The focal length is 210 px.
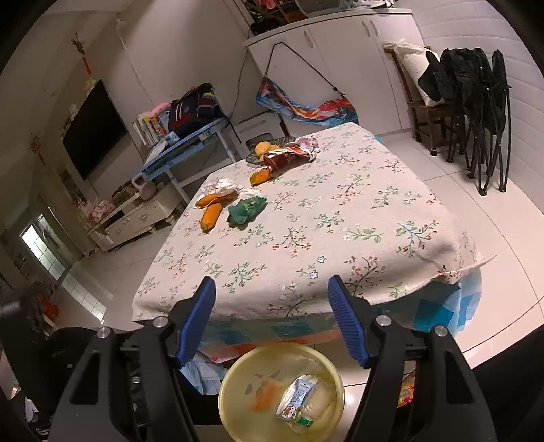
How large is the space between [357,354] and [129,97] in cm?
222.3

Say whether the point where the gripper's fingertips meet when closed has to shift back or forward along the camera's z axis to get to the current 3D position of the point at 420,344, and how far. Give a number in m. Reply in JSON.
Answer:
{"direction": "back", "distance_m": 0.071}

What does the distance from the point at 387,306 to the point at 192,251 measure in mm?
324

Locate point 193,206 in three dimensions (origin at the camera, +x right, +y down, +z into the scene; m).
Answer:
(-0.203, -0.058, 0.513)

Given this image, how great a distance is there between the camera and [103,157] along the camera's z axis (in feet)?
5.576

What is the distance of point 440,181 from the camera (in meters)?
0.770

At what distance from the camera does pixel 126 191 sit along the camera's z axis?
5.294ft

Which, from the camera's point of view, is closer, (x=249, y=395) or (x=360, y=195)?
(x=360, y=195)

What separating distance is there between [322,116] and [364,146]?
36.75 inches

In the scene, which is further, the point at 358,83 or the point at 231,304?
the point at 358,83

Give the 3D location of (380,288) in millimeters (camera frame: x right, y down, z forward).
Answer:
(115, 63, 194)

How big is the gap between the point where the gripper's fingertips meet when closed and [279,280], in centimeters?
8.9

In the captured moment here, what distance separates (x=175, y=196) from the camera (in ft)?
5.700

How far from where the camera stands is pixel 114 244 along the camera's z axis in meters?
2.051

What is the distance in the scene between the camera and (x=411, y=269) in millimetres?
175

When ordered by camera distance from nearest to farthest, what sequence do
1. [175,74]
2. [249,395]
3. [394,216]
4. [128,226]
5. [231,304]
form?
[394,216], [231,304], [249,395], [175,74], [128,226]

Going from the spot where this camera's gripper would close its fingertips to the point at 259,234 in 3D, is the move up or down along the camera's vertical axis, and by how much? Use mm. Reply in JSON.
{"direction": "up", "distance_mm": 28}

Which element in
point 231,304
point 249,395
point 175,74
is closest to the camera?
point 231,304

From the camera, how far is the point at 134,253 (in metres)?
1.712

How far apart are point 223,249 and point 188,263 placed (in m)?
0.068

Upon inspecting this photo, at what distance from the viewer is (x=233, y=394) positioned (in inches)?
11.87

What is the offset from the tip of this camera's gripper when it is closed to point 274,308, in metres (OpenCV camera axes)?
(0.002, 0.054, 0.096)

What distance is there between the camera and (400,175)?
25.4 cm

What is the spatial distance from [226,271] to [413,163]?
119.7cm

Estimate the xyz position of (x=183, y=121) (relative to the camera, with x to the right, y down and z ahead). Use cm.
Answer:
(-53.9, -64.5, 106.7)

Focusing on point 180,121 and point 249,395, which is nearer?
point 249,395

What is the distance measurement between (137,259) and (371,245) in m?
1.926
